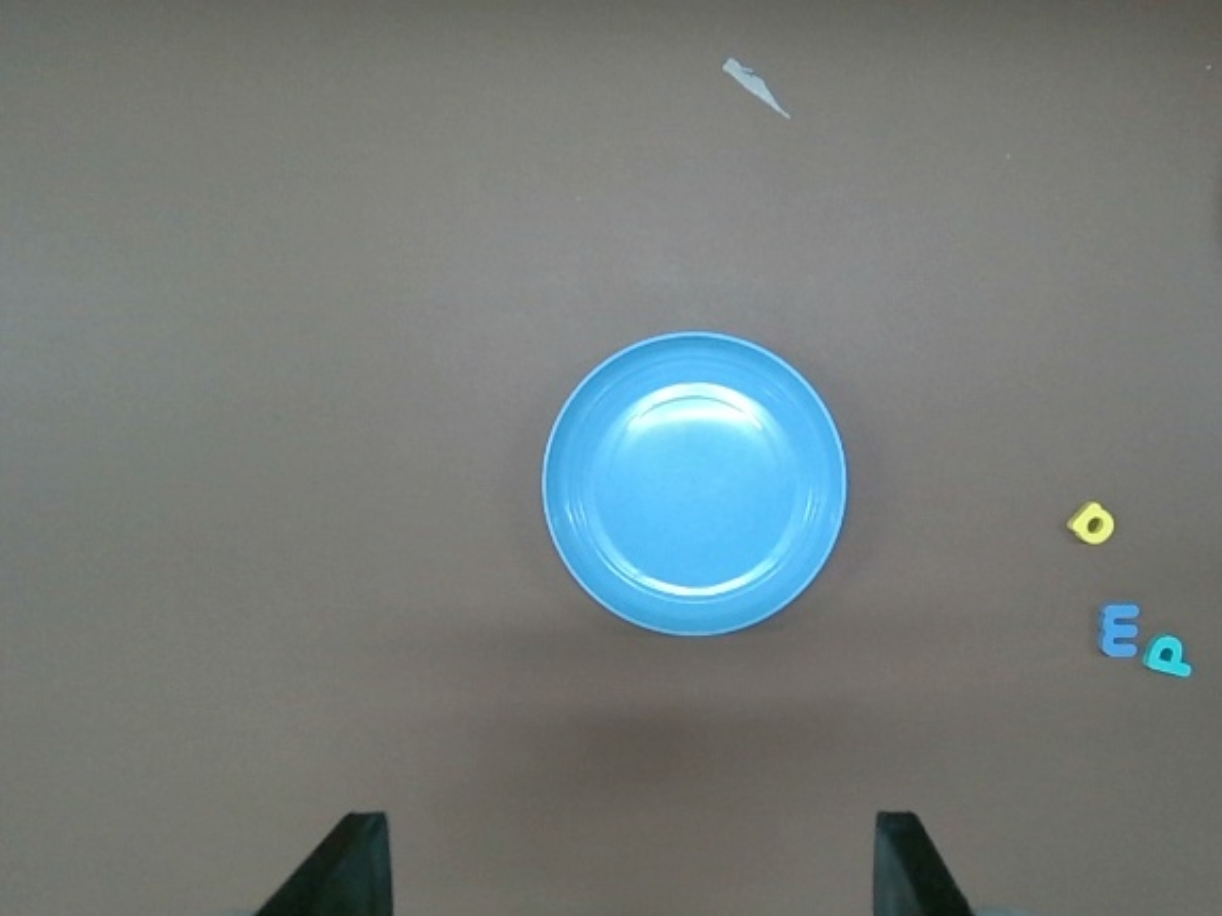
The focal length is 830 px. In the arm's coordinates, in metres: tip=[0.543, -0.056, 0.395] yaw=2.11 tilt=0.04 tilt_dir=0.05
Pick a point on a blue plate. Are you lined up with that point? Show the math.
Blue plate: at (696, 458)
Spot straight below the gripper: (683, 537)
Error right in the image ≈ 0.009 m
Error up in the image ≈ 0.054 m
Image right, in the arm's axes = (cos(yaw), sin(yaw)) = (cos(2.11), sin(2.11)) = (-0.513, 0.858)
Image up, in the arm's axes = (-sin(yaw), cos(yaw)) = (-0.858, -0.513)
Move = error right * image right + error up * image up = 0.009 * (-0.513, 0.858) + 0.054 * (-0.858, -0.513) = (-0.051, -0.020) m
Goal = tip + move = (0.543, -0.056) + (-0.051, -0.020) = (0.492, -0.076) m
Length of the move = sqrt((-0.051)^2 + (-0.020)^2) = 0.055 m
Lined up (within 0.02 m)? 0.055 >= 0.02, so no
